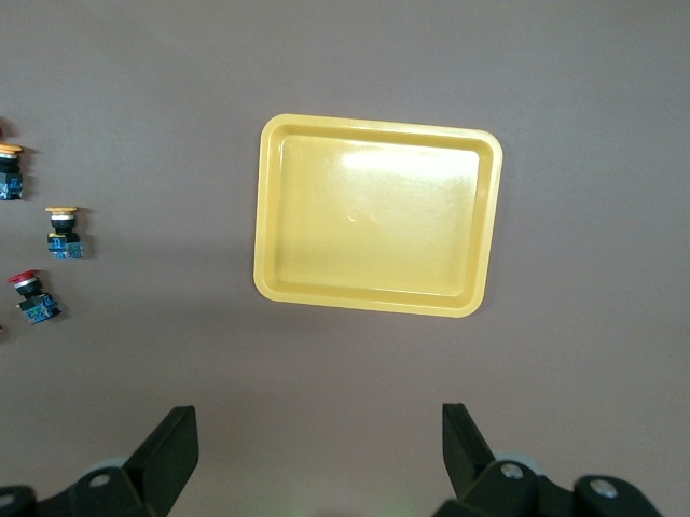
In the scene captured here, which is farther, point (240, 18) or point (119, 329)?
point (119, 329)

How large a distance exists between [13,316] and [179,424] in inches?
28.00

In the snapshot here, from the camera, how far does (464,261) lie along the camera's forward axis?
24.28 inches

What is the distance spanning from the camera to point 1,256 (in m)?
0.645

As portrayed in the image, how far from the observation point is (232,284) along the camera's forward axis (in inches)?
25.03

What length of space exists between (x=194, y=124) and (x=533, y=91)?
48.1cm

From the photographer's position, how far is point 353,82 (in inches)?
22.96

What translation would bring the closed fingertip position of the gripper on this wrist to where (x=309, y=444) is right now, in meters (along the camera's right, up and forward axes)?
(-0.050, -0.237, 0.506)

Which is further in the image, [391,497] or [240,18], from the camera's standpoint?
[391,497]

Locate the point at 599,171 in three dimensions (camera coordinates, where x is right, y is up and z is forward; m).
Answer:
(0.358, 0.126, 0.587)

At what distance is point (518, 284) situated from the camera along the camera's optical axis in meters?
0.616

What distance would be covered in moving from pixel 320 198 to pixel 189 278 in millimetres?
236

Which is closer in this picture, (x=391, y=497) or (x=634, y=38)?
(x=634, y=38)

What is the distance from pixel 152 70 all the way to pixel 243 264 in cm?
30.6

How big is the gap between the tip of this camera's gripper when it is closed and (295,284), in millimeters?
470

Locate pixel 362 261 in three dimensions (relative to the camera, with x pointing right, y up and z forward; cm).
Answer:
(2.3, -0.1, 62.3)

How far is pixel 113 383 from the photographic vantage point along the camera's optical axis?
2.197 ft

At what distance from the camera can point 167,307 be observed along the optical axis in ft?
2.119

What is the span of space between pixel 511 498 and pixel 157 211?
0.633 m

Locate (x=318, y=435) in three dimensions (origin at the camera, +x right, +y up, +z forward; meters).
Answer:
(-0.046, -0.282, 0.667)

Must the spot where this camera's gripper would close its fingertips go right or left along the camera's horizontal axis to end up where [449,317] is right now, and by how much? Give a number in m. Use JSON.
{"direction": "right", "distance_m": 0.163}

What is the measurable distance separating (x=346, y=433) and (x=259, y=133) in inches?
18.96

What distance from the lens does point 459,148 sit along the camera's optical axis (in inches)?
23.25

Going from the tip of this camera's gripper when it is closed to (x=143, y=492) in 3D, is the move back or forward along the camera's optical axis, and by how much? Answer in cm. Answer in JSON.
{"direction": "back", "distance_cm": 5.1}

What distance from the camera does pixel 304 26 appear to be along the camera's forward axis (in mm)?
574
